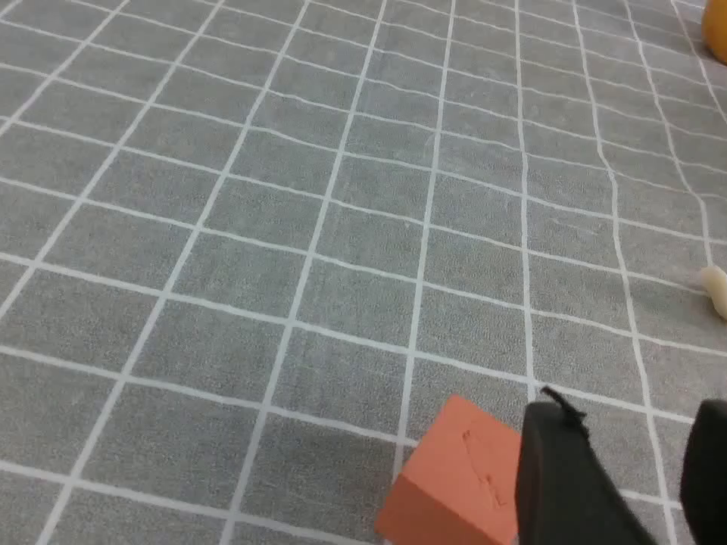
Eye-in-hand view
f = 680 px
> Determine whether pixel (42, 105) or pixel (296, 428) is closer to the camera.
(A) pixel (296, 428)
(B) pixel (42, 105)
A
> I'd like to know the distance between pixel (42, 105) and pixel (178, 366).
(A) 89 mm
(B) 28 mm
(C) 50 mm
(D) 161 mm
D
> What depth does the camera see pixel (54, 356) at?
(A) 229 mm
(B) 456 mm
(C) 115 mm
A
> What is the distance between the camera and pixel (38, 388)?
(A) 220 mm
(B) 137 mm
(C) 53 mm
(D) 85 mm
A
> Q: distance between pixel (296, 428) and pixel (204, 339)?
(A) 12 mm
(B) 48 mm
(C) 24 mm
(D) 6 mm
B
